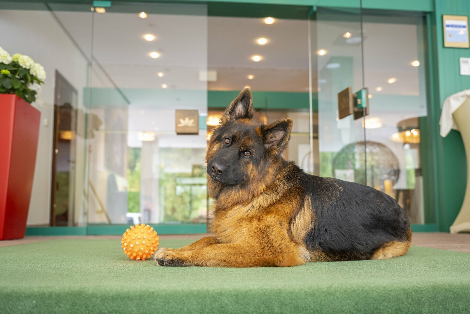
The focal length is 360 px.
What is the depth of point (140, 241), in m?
2.332
